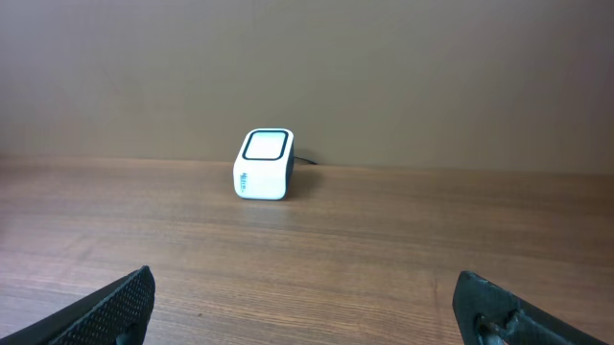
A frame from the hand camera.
### Would a move to the left bring the gripper in line with the white barcode scanner?
Yes

### How far is the white barcode scanner beyond where the jaws currently end, along the gripper axis?
Approx. 41.2 cm.

